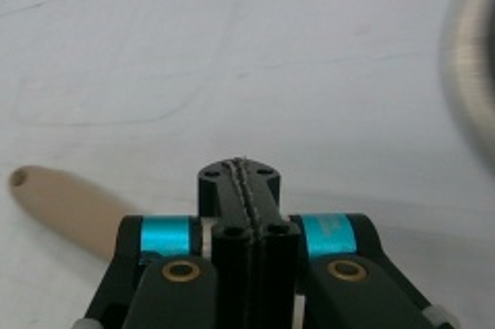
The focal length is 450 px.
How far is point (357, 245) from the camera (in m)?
0.075
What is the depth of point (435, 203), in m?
0.119
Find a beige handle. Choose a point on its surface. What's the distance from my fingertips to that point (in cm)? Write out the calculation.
Where the fingertips would meet: pixel (224, 207), depth ≈ 11.2 cm
Beige handle: pixel (71, 205), depth ≈ 18.6 cm
Forward = object depth − fingertip depth = 18.6 − 11.2 = 7.4 cm
Right of the fingertips ≈ -5.7 cm
Down from the fingertips ≈ 0.4 cm
Distance = √(forward² + right² + down²) = √(7.4² + (-5.7)² + 0.4²) = 9.3 cm
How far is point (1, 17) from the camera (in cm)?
34.6
